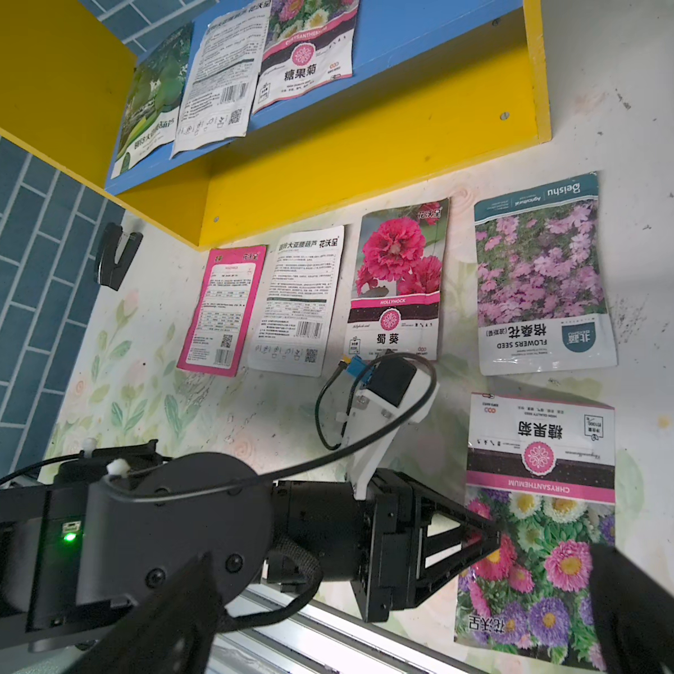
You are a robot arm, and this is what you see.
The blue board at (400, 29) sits 0.36 metres from the gripper's fingertips.
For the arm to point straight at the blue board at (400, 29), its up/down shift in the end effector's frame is 0.17 metres up.
